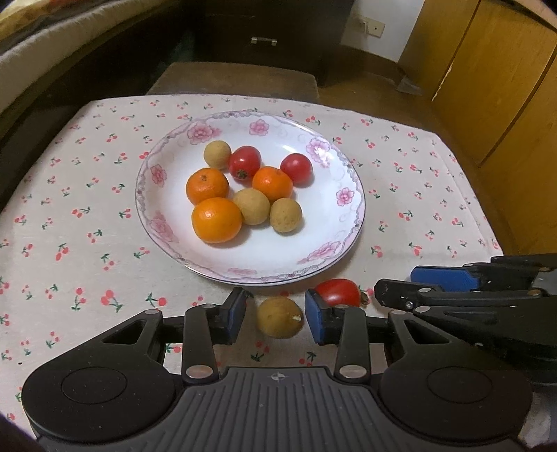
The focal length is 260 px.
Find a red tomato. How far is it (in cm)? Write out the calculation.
Pixel: (296, 165)
Opposite edges: (287, 156), (309, 180)
Size in the image = √((309 - 287)² + (180 - 156)²) = 33 px
Real size ≈ 2.9 cm
Depth = focal length · real size / size in the image = 260 · 2.9 / 33 = 22.8 cm
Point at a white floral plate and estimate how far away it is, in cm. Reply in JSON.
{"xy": [261, 256], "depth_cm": 19.5}
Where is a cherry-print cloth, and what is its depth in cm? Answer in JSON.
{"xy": [80, 264], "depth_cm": 16.5}
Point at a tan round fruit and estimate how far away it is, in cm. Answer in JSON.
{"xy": [279, 316], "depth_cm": 15.7}
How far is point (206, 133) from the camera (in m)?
0.238
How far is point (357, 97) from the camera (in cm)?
95.4
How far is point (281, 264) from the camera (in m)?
0.187
